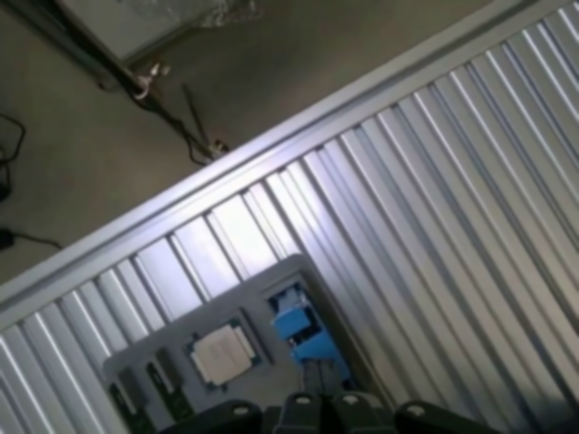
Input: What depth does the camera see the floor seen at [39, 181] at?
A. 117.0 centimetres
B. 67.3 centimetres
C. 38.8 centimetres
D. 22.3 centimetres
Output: A
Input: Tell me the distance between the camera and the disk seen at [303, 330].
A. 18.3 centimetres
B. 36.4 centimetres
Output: A
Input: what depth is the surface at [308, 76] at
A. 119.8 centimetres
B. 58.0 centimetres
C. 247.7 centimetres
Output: A
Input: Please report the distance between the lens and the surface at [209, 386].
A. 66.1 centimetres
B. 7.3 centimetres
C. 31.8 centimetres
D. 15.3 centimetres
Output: C
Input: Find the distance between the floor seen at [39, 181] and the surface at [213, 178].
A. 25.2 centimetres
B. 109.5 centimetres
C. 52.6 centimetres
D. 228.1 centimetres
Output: B
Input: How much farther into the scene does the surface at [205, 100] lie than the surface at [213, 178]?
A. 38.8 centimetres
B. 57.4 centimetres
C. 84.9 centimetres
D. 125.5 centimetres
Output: C
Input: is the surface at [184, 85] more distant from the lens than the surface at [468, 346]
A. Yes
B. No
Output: A
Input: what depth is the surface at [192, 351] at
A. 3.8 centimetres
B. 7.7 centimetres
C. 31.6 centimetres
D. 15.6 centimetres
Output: C
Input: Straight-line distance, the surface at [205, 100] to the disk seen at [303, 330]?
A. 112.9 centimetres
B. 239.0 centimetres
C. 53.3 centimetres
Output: A
